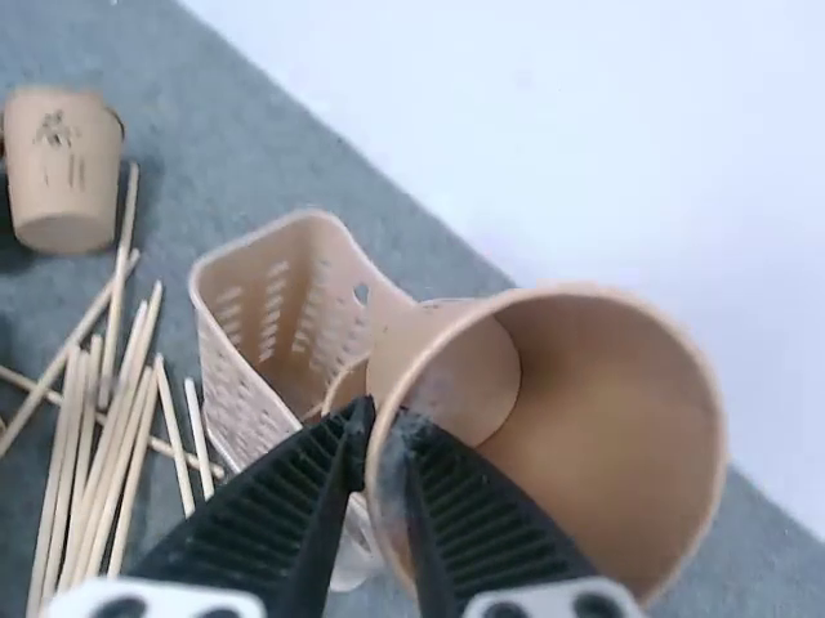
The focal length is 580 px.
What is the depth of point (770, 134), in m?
0.372
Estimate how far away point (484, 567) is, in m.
0.085
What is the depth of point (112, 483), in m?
0.342
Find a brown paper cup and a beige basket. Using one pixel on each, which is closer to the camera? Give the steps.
Brown paper cup: pixel (61, 134), depth: about 41.2 cm
Beige basket: pixel (290, 299), depth: about 35.6 cm
Depths: 35.6 < 41.2
Closer to the camera: beige basket
